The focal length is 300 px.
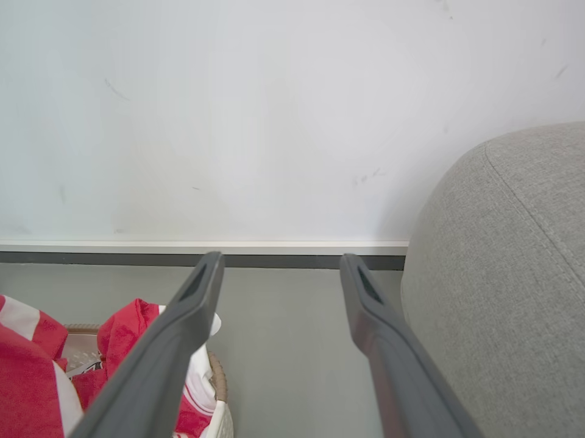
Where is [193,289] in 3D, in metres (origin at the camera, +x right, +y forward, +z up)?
(-0.031, 0.090, -0.022)

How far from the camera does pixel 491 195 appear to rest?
0.782ft

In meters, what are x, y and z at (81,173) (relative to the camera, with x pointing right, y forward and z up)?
(-0.376, 0.516, 0.081)

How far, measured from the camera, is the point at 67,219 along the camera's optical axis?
59.1cm

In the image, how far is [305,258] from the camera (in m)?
0.591

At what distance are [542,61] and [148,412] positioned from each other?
0.499m

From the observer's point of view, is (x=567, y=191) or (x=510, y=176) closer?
(x=567, y=191)

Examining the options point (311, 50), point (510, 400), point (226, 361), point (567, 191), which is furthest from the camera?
point (226, 361)

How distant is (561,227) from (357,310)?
18.0 cm

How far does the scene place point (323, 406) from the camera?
1.308ft

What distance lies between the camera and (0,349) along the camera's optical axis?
0.779 ft

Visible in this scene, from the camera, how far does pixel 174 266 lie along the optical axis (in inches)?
25.07

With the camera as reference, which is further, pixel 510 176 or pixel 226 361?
pixel 226 361

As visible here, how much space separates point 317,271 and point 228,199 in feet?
0.757

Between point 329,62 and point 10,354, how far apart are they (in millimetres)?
461

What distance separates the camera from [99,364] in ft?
1.218

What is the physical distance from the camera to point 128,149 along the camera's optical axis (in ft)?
1.574

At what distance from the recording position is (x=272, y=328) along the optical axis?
504 millimetres

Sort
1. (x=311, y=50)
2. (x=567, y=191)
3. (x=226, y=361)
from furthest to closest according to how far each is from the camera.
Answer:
1. (x=226, y=361)
2. (x=311, y=50)
3. (x=567, y=191)

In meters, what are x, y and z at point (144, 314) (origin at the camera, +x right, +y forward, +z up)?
(-0.183, 0.348, -0.118)

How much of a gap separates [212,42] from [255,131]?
0.121 metres

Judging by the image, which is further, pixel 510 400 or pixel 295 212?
pixel 295 212

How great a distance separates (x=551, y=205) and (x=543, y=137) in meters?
0.092
